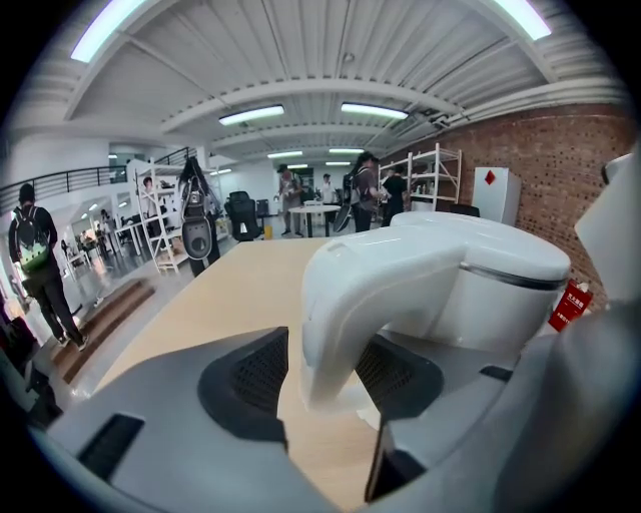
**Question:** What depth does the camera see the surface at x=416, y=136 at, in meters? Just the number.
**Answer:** 2.952

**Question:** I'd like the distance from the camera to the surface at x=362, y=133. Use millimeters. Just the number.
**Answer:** 3514

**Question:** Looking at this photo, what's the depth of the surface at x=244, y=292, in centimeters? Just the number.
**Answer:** 44.6

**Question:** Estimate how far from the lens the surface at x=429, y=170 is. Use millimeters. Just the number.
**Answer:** 2894

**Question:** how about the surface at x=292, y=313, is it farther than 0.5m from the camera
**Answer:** no

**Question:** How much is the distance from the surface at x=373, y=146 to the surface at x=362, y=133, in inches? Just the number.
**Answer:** 56.1

